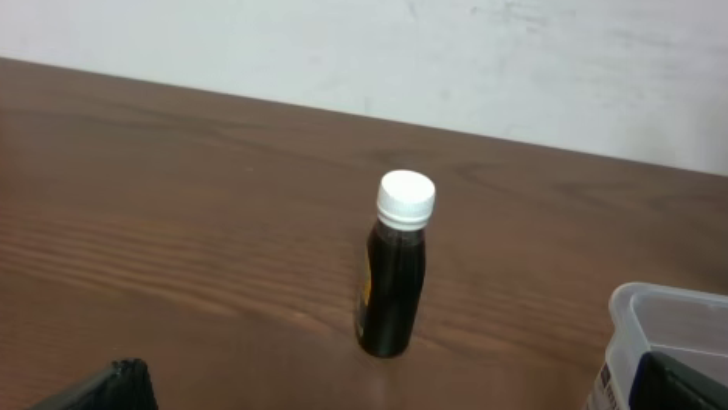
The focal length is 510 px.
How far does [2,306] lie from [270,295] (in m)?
0.16

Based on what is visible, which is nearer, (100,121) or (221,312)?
(221,312)

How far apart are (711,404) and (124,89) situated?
2.154 feet

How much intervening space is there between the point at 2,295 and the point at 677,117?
0.66 metres

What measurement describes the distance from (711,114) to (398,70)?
0.36 meters

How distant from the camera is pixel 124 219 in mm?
398

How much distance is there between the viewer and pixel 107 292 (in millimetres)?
332

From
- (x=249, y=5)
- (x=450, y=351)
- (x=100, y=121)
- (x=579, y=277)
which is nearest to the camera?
(x=450, y=351)

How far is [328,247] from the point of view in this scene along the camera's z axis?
397 millimetres

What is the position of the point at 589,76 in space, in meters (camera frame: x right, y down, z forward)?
(0.254, -0.145, 0.558)

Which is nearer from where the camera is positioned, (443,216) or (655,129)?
(443,216)

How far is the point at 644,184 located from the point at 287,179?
39.5 centimetres

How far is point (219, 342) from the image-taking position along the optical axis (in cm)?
30.7

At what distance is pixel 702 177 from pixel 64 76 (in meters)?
0.78

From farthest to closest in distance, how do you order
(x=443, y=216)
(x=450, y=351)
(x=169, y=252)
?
(x=443, y=216), (x=169, y=252), (x=450, y=351)

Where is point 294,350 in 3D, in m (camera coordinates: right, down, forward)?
(-0.042, 0.088, 0.308)

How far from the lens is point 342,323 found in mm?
331

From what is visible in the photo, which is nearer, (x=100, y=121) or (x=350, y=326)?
(x=350, y=326)

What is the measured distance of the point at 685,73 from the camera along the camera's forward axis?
1.774 feet

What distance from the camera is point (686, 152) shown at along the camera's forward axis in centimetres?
58.7

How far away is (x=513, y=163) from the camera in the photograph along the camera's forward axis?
55.7cm

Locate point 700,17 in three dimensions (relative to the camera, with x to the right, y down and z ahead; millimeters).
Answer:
(353, -196, 510)

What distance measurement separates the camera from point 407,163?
1.735 ft
